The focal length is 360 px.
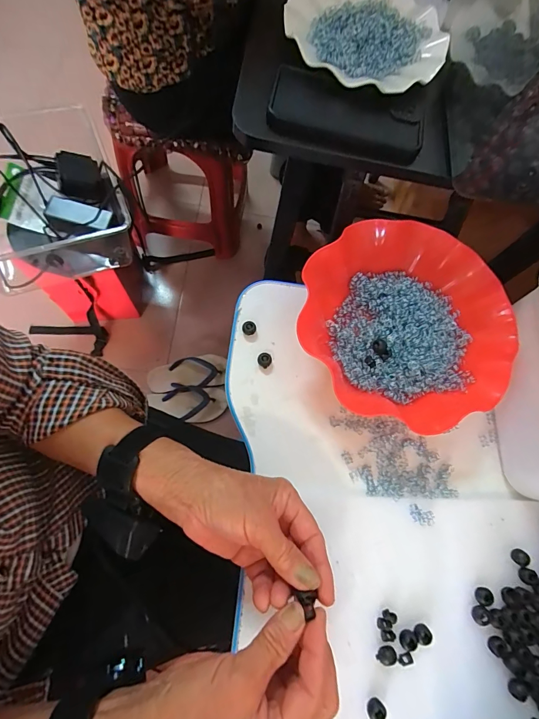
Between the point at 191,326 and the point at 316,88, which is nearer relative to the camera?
the point at 316,88

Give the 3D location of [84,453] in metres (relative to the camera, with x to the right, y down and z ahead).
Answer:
(-0.159, 0.081, 0.305)

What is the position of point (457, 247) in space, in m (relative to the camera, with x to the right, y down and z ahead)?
(0.211, -0.126, 0.399)

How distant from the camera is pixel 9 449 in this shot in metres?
0.333

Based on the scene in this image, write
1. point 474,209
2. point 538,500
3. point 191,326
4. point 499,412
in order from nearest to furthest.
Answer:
point 538,500, point 499,412, point 474,209, point 191,326

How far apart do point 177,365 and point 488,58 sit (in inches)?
34.70

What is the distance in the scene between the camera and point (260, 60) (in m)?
0.385

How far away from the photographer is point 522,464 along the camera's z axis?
365 mm

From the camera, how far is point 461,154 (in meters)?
0.362

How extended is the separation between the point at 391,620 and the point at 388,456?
146mm

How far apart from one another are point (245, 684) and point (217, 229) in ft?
3.405

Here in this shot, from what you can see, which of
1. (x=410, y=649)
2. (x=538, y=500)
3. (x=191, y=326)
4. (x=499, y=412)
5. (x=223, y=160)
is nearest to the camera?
(x=410, y=649)

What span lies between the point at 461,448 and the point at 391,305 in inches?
6.93

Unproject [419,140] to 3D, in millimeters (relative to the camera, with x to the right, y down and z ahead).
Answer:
(158, -231, 375)

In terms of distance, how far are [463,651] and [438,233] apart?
0.411 metres

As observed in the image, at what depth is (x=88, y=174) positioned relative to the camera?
2.461ft

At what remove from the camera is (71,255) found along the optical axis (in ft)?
2.435

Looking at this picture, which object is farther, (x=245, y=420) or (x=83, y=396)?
(x=245, y=420)

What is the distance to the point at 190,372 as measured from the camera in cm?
101.8

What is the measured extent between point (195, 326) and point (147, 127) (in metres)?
0.519

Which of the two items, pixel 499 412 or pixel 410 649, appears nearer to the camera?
pixel 410 649

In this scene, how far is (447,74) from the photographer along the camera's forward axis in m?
0.391

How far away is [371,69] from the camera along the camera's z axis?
0.387m
